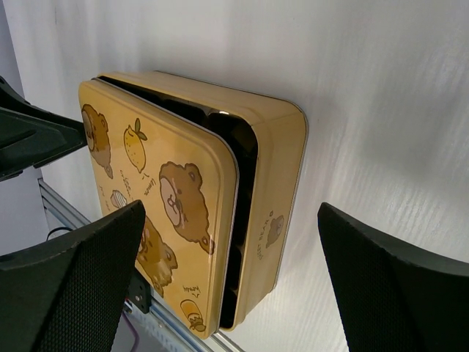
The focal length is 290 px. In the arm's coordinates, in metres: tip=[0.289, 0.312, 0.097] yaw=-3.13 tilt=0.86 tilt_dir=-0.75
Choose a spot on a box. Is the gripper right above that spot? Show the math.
Box: at (209, 154)
Going straight down, the gripper lands at: (267, 192)
Offset right in the picture: about -0.019 m
Offset up in the picture: about 0.025 m
Picture right, in the arm's axes = (cos(yaw), sin(yaw)) = (cos(-3.13), sin(-3.13)) = (-1.000, -0.012)
Picture up, in the arm's axes = (-sin(yaw), cos(yaw)) = (0.012, -1.000)
Move = offset right * picture right + offset up * picture up = -0.019 * (-1.000, -0.012) + 0.025 * (0.012, -1.000) = (0.019, -0.025) m
Target = tip + move = (0.289, 0.312) + (0.019, -0.025) = (0.308, 0.287) m
Distance to move = sqrt(0.019^2 + (-0.025)^2) = 0.031 m
Lined up (within 0.02 m)? 0.031 >= 0.02, so no
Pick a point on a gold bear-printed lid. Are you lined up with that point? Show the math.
Gold bear-printed lid: at (152, 157)
Going straight down, the gripper lands at: (267, 192)
Offset right in the picture: about -0.076 m
Offset up in the picture: about 0.014 m
Picture right, in the arm's axes = (cos(yaw), sin(yaw)) = (cos(-3.13), sin(-3.13)) = (-1.000, -0.012)
Picture up, in the arm's axes = (-sin(yaw), cos(yaw)) = (0.012, -1.000)
Move = offset right * picture right + offset up * picture up = -0.076 * (-1.000, -0.012) + 0.014 * (0.012, -1.000) = (0.076, -0.013) m
Target = tip + move = (0.289, 0.312) + (0.076, -0.013) = (0.365, 0.299) m
Distance to move = sqrt(0.076^2 + (-0.013)^2) = 0.077 m
Lined up (within 0.02 m)? 0.077 >= 0.02, so no
